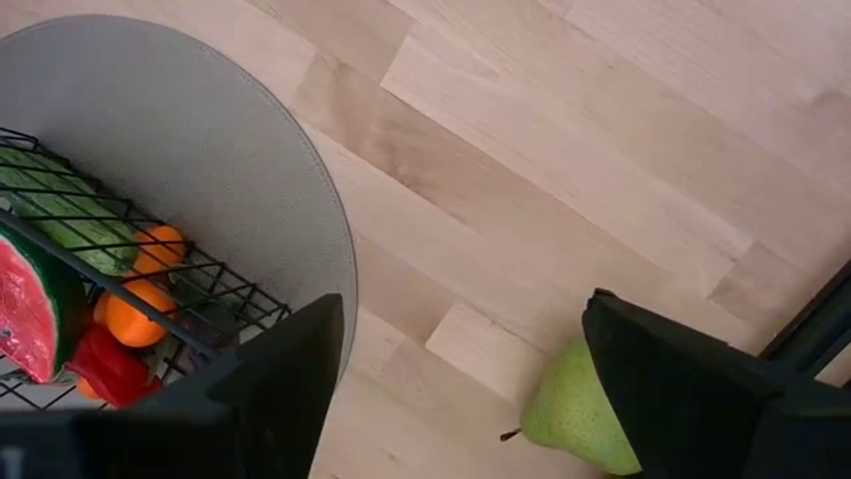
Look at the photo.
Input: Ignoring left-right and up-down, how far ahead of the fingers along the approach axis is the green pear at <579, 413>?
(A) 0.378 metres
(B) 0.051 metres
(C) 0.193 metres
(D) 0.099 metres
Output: (D) 0.099 metres
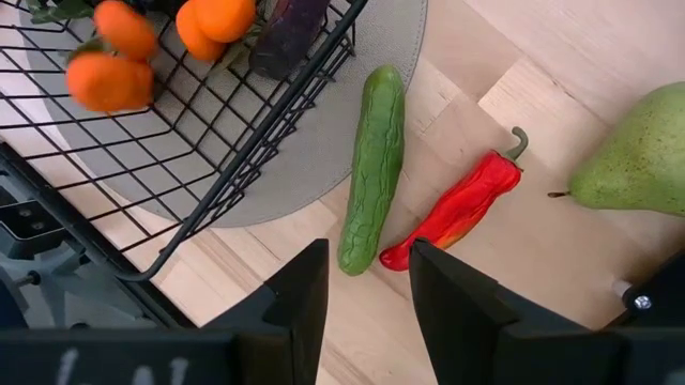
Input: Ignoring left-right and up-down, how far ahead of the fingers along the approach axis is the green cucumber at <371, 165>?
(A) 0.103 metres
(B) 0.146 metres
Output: (B) 0.146 metres
